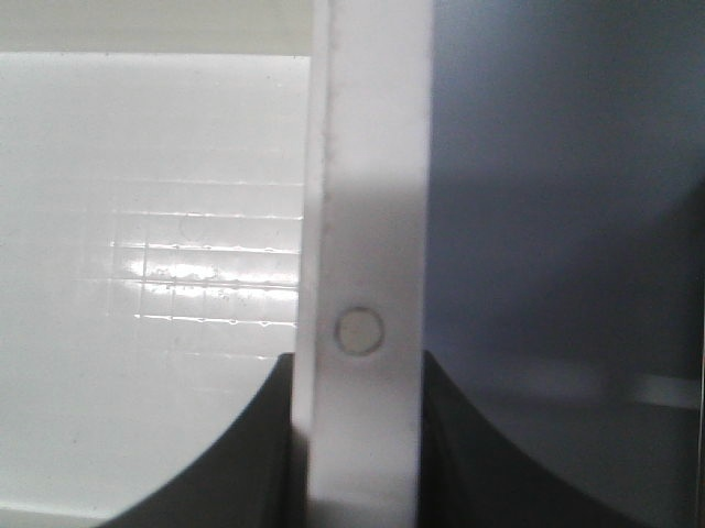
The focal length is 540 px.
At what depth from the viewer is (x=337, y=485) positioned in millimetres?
75

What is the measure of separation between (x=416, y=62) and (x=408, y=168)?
0.72 inches

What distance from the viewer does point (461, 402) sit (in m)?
0.10

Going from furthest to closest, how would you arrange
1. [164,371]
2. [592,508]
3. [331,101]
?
[164,371], [331,101], [592,508]

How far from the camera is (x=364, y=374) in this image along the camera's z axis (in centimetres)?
7.7

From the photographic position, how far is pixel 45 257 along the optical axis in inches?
11.76

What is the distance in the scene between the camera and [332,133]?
0.09 m

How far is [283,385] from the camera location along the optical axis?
9.6cm

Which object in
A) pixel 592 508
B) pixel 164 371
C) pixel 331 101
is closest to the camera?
pixel 592 508

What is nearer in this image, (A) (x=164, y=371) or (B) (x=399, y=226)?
(B) (x=399, y=226)

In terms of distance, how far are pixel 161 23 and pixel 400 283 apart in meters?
0.28

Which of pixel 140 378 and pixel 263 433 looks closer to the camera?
pixel 263 433

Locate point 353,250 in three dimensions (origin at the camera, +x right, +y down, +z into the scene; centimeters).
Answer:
(0.0, 0.1, 8.3)

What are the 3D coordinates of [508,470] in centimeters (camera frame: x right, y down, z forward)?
(2.1, 3.0, 7.3)

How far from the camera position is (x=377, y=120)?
8.7 cm

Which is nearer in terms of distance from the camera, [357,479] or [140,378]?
[357,479]

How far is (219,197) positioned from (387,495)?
23.8 centimetres

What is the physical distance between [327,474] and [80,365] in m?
0.26

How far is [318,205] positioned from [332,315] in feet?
0.06

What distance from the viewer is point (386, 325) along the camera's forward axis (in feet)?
0.27

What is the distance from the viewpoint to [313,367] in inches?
3.03

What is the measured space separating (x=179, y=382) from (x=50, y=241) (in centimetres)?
10.5

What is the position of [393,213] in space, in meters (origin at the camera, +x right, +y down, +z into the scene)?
(0.006, -0.005, 0.084)
